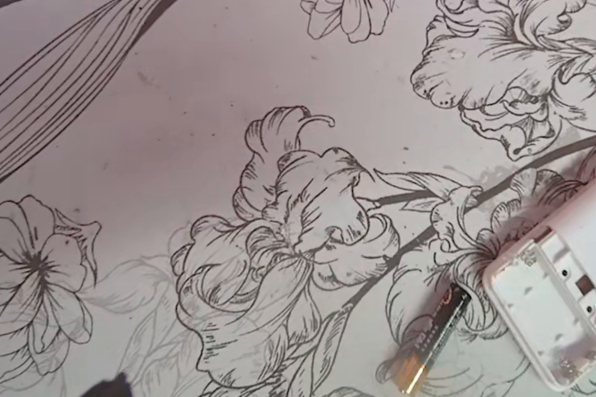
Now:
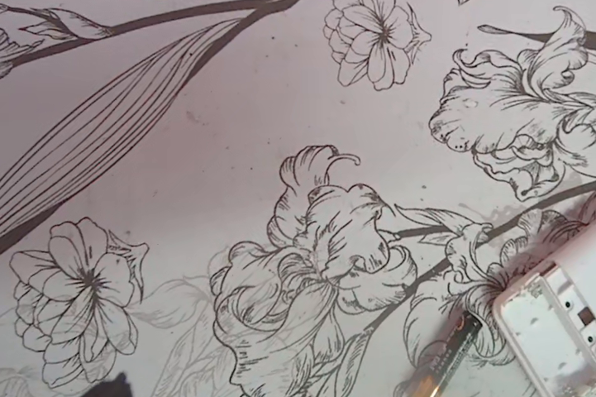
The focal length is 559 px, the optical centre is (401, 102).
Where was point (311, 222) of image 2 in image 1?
[281, 191]
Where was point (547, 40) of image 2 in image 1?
out of view
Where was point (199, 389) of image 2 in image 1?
[163, 377]
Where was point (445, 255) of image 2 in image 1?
[431, 223]
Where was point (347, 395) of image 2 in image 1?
[325, 378]
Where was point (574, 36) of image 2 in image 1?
out of view
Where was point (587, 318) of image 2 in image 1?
[585, 286]
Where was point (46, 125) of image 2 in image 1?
out of view
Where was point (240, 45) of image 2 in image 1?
out of view
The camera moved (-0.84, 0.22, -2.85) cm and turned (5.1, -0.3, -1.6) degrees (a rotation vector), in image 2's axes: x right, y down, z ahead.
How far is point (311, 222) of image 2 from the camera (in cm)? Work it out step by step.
In image 1: (281, 191)
Lens distortion: small, but non-square pixels can throw off triangulation
Depth ≈ 26.1 cm
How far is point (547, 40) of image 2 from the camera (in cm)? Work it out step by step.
In image 1: out of view, so can't triangulate
Depth ≈ 31.1 cm
